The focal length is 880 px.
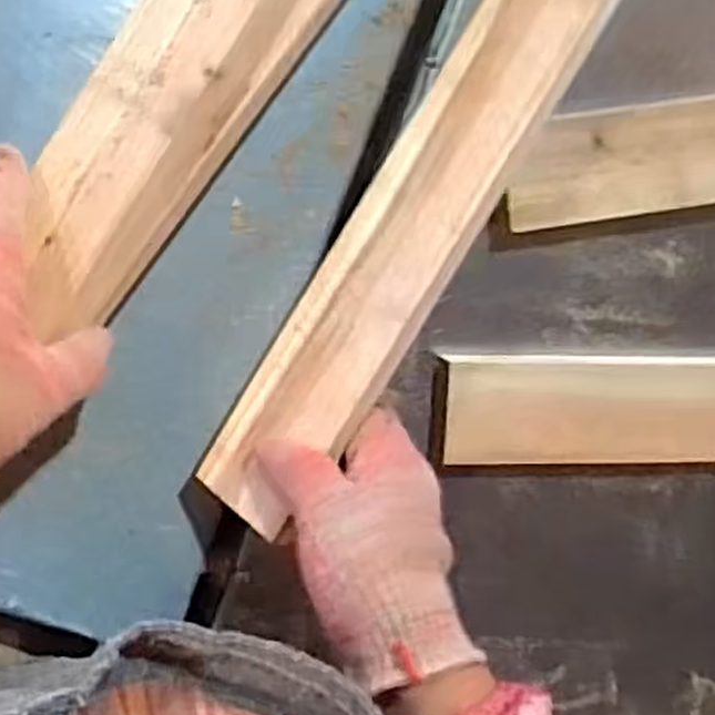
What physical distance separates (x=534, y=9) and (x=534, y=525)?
0.979 ft

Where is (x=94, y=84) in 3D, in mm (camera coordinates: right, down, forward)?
(-131, -137, 415)

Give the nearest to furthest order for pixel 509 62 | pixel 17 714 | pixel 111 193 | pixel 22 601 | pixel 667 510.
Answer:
pixel 17 714 → pixel 111 193 → pixel 509 62 → pixel 22 601 → pixel 667 510

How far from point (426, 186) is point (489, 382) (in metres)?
0.120

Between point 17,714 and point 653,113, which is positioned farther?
point 653,113

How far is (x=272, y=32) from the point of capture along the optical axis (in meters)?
0.418

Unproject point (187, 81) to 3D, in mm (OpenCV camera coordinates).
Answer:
(-82, -134, 408)

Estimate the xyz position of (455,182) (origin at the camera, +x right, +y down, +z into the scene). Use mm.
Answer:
(48, -89, 448)

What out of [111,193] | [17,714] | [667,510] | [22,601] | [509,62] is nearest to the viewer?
[17,714]

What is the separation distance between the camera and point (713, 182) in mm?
532

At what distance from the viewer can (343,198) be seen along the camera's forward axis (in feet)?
1.610

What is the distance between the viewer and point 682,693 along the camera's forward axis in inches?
24.55

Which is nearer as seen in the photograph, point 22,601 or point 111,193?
point 111,193

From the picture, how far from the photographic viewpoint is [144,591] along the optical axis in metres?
0.511

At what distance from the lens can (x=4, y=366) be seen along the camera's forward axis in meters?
0.371

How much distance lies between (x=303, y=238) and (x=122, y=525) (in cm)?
19.7

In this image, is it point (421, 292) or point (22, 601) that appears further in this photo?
point (22, 601)

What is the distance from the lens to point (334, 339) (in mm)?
457

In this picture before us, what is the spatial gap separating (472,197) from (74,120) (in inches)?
7.99

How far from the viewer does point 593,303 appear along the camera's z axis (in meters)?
0.545

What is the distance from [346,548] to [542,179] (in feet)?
0.757

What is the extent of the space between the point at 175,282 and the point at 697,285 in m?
0.309

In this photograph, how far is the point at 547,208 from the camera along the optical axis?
497 mm
